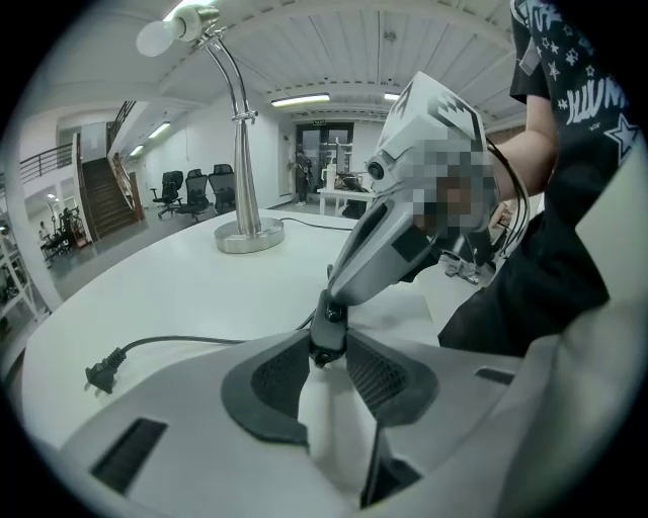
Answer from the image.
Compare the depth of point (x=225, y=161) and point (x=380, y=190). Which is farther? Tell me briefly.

Point (x=225, y=161), I'd say.

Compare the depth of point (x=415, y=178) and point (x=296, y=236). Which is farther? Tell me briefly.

Point (x=296, y=236), I'd say.

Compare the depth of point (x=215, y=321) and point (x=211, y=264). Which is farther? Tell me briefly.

Point (x=211, y=264), I'd say.

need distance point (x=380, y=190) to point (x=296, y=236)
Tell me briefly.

It's about 23.5 centimeters.

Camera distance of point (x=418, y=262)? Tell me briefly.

It's 9.0 centimeters away.

